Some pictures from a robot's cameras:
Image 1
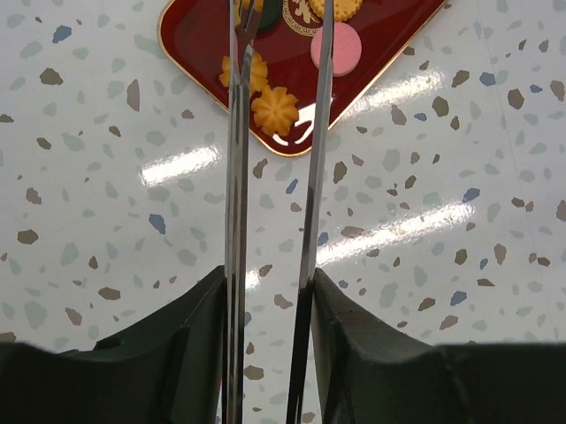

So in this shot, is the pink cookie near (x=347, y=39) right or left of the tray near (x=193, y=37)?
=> Right
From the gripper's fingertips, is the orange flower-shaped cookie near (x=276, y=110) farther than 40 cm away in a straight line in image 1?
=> No
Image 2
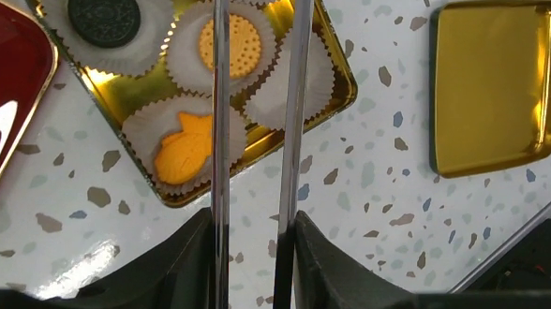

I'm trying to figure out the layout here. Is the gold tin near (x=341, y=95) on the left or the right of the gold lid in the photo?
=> Left
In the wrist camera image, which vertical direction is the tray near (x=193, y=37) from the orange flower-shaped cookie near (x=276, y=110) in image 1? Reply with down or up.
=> Up
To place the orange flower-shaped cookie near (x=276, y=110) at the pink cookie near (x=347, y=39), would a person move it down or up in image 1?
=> Up
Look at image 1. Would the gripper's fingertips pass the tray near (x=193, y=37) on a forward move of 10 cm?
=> No
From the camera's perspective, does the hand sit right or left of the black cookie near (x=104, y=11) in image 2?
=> Right
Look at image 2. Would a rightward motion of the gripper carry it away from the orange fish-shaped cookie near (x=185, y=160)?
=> Yes
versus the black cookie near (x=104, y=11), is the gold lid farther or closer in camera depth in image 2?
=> Farther
